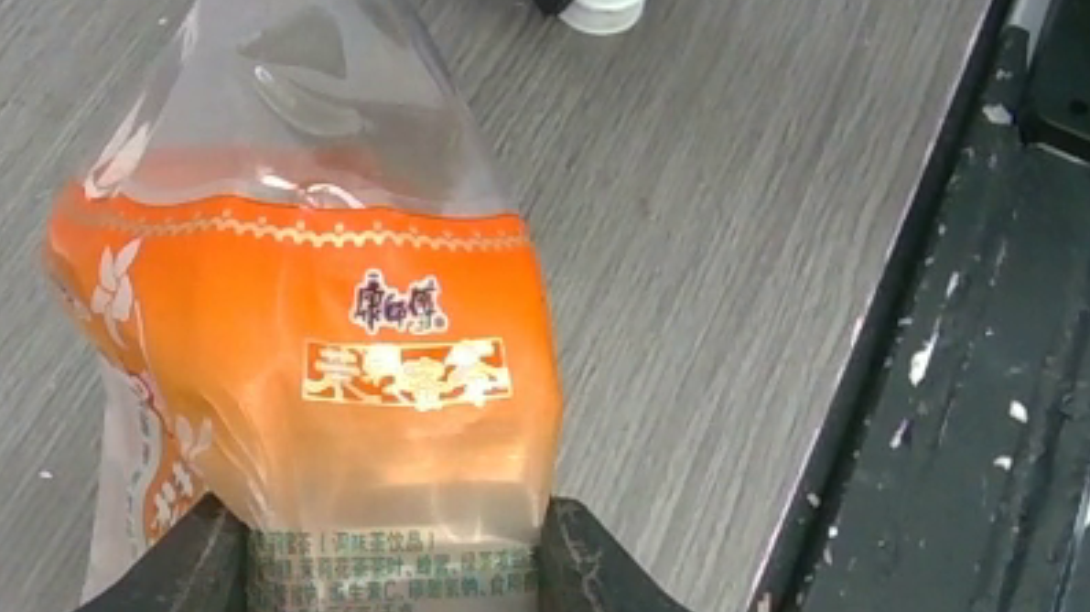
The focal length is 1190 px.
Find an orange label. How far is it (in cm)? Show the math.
Pixel: (325, 338)
Edge pixels: (114, 363), (553, 347)
Size in the image = sqrt((553 - 114)**2 + (363 - 347)**2) = 439 px
Actual size ~ 5.1 cm
Distance = focal length * actual size / size in the image = 1190 * 5.1 / 439 = 13.8 cm
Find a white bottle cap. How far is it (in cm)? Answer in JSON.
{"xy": [608, 9], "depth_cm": 36.4}
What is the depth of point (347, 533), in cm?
12.6
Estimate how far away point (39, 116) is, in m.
0.347
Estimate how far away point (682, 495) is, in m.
0.309
